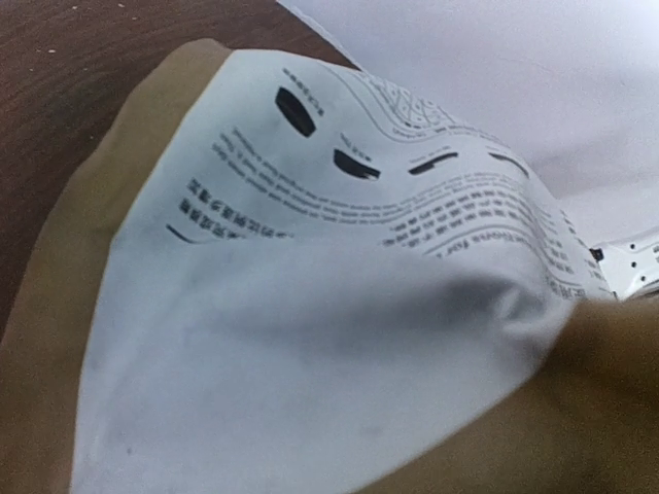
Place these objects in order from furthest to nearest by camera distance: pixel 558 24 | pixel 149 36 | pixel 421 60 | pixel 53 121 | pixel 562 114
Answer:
1. pixel 421 60
2. pixel 562 114
3. pixel 558 24
4. pixel 149 36
5. pixel 53 121

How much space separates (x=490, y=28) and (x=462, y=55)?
2.29 inches

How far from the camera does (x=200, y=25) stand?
0.332 metres

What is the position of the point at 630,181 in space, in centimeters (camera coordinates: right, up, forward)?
(44.9, 11.5, 39.4)

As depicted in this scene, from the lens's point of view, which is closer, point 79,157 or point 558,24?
point 79,157

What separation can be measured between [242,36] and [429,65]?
0.875 ft

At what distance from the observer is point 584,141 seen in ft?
1.316

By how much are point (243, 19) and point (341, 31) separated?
0.512ft

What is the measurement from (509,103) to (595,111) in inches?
5.14

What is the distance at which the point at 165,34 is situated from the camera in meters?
0.302

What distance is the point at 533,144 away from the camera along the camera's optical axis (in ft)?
1.468

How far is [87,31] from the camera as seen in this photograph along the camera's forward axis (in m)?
0.250

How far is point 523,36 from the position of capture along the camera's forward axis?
0.354 meters

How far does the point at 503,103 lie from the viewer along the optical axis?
1.398 feet

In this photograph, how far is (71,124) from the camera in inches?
8.75

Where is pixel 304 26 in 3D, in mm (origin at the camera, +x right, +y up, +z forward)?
(-51, 337, 429)

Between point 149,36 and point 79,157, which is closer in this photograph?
point 79,157
